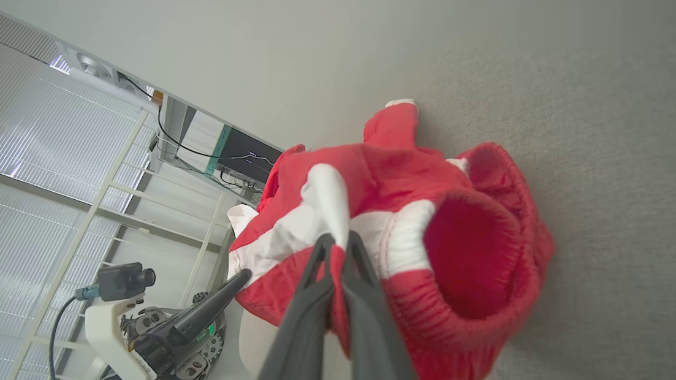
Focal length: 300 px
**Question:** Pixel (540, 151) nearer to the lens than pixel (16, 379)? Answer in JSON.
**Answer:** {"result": true}

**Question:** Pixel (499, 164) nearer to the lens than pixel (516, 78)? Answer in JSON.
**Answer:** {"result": true}

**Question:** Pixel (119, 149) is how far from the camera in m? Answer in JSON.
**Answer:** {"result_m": 2.65}

